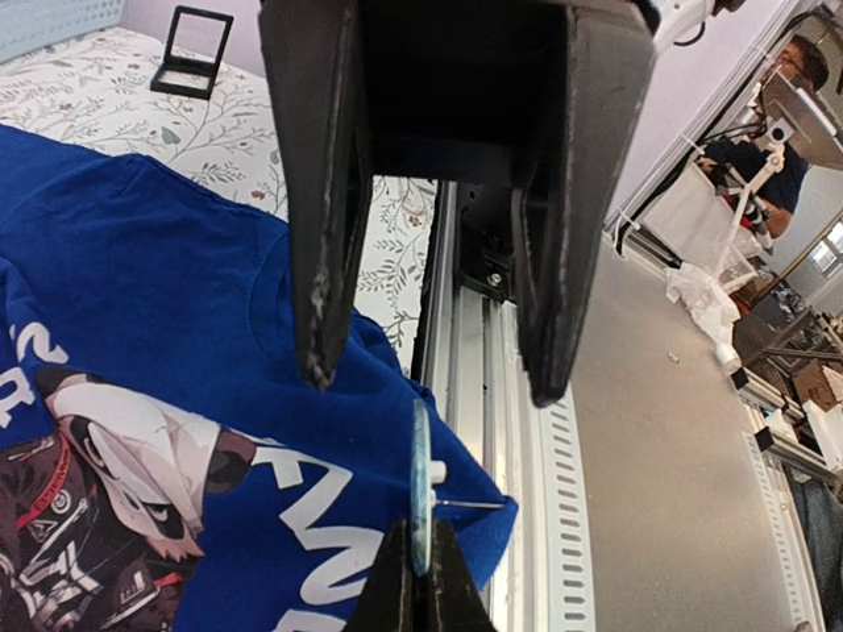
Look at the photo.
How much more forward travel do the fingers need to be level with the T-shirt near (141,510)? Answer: Approx. 2.3 cm.
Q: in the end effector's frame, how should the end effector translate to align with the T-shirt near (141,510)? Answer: Left 9.9 cm, down 3.3 cm.
